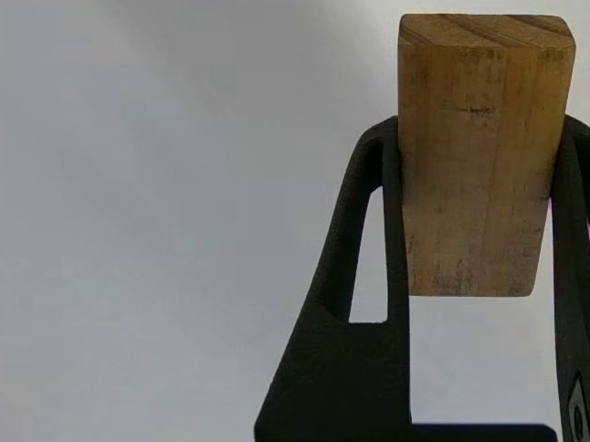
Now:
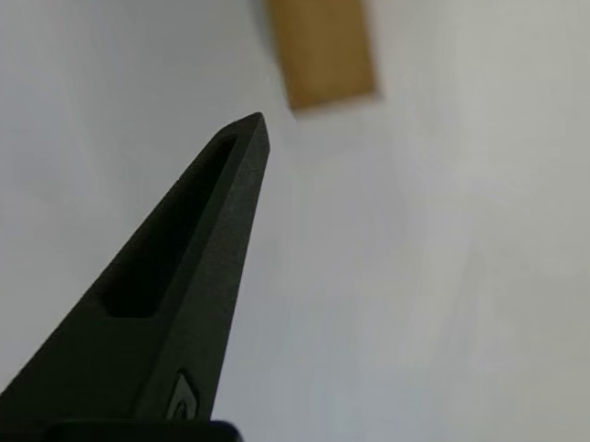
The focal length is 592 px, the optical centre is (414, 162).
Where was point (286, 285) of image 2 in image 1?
[149, 19]
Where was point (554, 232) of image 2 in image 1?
out of view
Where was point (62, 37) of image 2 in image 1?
out of view
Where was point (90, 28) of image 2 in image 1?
out of view
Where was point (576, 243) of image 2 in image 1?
out of view
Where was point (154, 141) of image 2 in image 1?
out of view
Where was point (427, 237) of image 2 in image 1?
out of view
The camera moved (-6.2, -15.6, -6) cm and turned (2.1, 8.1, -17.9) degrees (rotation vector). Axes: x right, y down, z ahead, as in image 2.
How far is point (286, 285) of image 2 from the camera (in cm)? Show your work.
In image 1: (149, 19)
Lens distortion: small
Without the rotation = (149, 19) rotated by (-2.1, -8.1, 17.9) degrees = (105, -60)
Disparity in y = -60 - 285 = -345 px
Pixels from centre = -60 - 162 = -222 px
Depth = (focal length · move down - pixels from centre · move ahead) / disparity = (592 · (-15.6) - (-222) · (-6)) / (-345) = (-9235.2 - 1332) / (-345) = -10567.2 / (-345) = 30.6 cm
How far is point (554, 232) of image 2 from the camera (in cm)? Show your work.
In image 1: out of view, so can't triangulate
Estimated depth ≈ 33.1 cm
